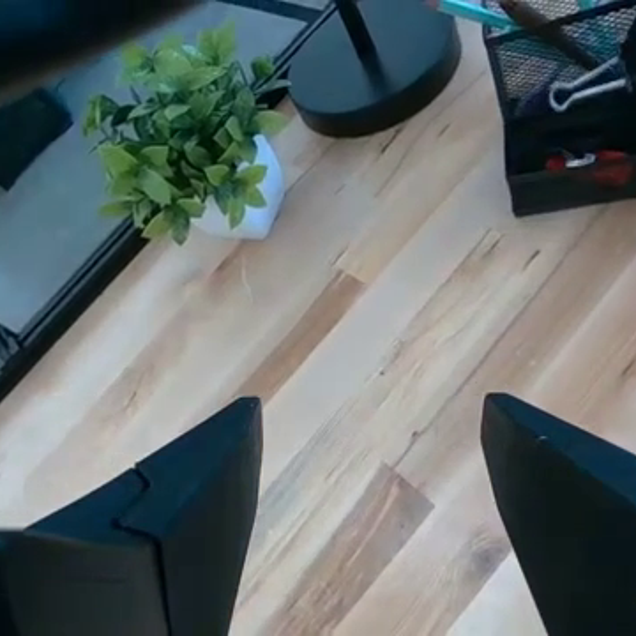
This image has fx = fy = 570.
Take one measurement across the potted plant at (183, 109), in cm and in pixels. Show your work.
Real size ≈ 11.2 cm
Endpoints: (179, 39), (191, 222)
Size in pixels = √((191 - 179)² + (222 - 39)²) = 183 px
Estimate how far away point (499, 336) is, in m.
0.343
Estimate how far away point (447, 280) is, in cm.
37.8
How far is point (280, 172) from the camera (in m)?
0.463
